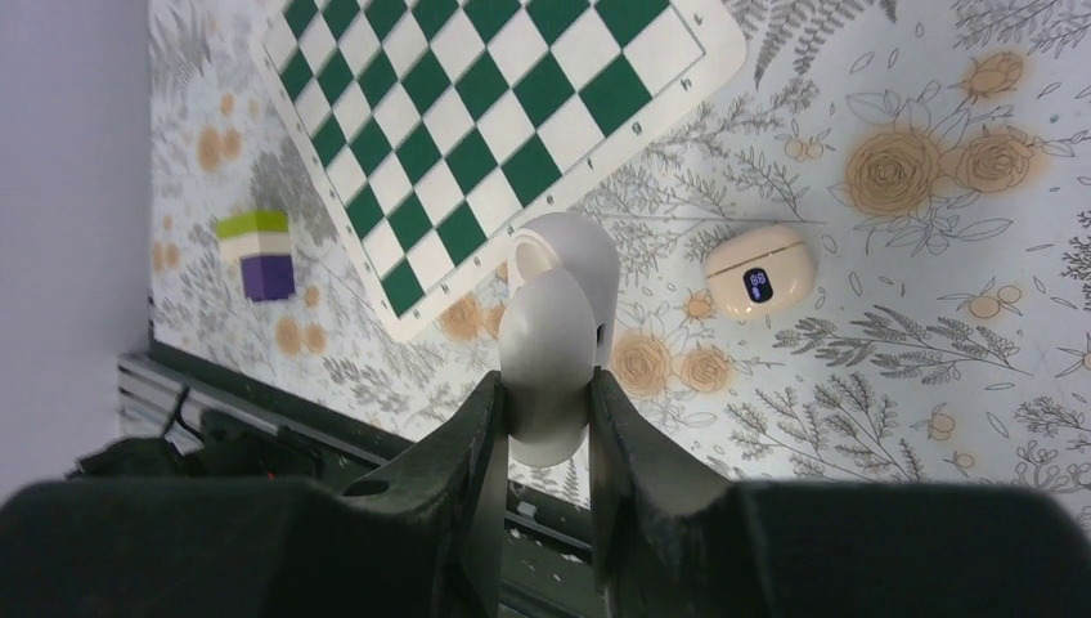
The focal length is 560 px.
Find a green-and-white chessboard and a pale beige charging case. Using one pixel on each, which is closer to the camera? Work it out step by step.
Green-and-white chessboard: pixel (467, 108), depth ~ 40.0 cm
Pale beige charging case: pixel (759, 267), depth ~ 28.9 cm
Depths: 28.9 < 40.0
Answer: pale beige charging case
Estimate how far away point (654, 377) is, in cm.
35.0
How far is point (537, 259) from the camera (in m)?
0.135
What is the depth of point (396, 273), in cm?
45.1
